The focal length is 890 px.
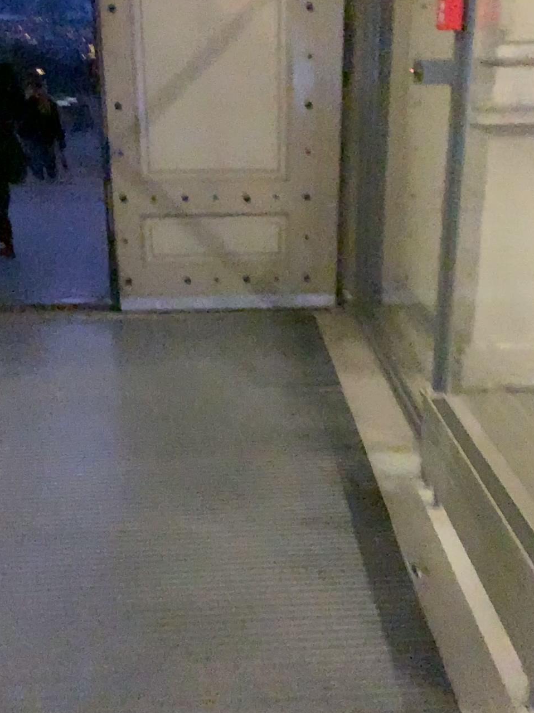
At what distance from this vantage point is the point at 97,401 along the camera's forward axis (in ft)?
12.8

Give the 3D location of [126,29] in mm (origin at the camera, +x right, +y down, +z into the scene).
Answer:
(-784, -1829, 4941)

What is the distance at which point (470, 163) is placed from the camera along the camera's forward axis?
394 centimetres

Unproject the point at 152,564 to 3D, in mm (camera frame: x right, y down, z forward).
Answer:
(-354, 642, 2747)

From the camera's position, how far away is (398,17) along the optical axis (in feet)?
14.9

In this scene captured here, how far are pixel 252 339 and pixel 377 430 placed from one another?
4.06ft

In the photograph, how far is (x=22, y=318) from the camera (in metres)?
4.96

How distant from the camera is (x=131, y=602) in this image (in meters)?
2.57

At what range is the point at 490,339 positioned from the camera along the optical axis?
4.23 meters

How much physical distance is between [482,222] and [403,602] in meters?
2.07

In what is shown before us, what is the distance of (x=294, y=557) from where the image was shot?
110 inches

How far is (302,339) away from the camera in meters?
4.64

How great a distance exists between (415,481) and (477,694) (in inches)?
42.6

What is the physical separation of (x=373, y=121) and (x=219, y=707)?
3544 millimetres

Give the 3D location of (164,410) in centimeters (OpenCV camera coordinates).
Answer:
(-44, 23, 383)

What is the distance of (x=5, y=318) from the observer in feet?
16.2
